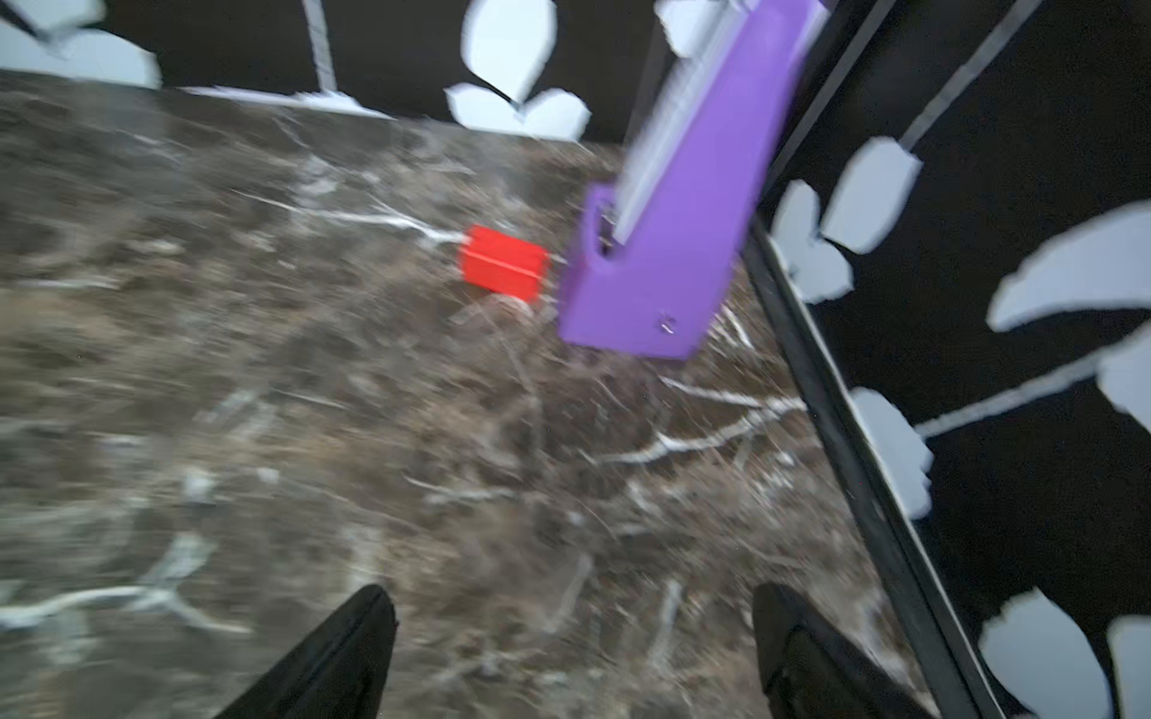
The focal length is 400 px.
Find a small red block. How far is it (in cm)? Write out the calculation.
Pixel: (505, 260)
Opposite edges: (459, 249), (544, 279)
Apparent span = √((544 - 459)² + (279 - 249)²) = 90 px
Physical span ≈ 6.3 cm
Distance from the camera = focal length × physical span / apparent span = 400 × 6.3 / 90 = 28.0 cm
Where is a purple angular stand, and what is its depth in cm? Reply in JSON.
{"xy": [672, 250], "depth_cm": 23.9}
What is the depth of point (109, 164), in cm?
29.3
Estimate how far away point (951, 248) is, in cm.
31.7
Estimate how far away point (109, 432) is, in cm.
21.1
